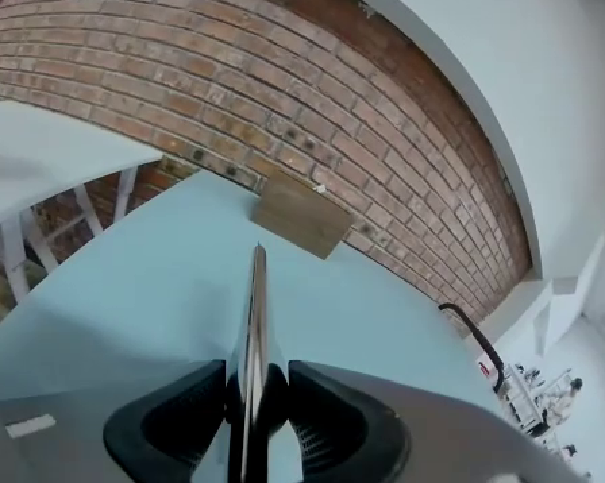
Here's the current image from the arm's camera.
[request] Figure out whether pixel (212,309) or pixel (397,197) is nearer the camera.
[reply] Pixel (212,309)
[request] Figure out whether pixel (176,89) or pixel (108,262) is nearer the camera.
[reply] Pixel (108,262)
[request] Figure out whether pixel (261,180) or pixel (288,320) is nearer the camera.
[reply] Pixel (288,320)
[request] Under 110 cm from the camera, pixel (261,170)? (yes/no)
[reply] Yes
